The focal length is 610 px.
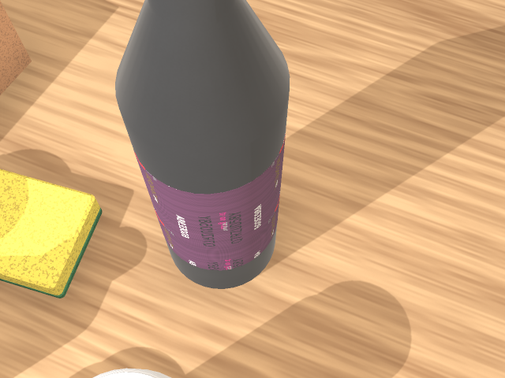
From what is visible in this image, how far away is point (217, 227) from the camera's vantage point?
31.6 centimetres

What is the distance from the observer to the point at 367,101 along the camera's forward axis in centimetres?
48.2

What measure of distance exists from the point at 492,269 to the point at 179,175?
0.850 feet

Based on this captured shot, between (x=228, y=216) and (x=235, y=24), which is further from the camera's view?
(x=228, y=216)

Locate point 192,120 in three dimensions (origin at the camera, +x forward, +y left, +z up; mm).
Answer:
(237, 23, 27)

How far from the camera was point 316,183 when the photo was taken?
0.450 metres

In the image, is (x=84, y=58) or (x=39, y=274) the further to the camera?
(x=84, y=58)

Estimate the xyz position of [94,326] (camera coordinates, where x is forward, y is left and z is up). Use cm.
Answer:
(40.4, 10.5, -9.1)

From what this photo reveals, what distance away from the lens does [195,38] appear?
214 mm

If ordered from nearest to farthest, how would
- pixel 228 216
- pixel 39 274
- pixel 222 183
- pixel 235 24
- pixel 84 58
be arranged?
pixel 235 24
pixel 222 183
pixel 228 216
pixel 39 274
pixel 84 58

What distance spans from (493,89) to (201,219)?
11.79 inches

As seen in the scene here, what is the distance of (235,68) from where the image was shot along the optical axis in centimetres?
22.8

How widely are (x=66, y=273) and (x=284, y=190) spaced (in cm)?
16.3

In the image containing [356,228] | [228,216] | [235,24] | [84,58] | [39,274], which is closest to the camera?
[235,24]

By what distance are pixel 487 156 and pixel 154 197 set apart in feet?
0.893

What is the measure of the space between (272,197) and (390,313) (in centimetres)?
14.0

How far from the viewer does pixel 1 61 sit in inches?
18.42

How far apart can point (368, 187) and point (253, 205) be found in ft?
0.539

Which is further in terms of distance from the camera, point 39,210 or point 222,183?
point 39,210

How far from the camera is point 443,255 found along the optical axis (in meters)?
0.426

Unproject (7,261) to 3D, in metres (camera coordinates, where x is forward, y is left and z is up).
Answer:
(0.397, 0.160, -0.048)

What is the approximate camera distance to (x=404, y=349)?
0.397m

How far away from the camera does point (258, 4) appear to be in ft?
1.730
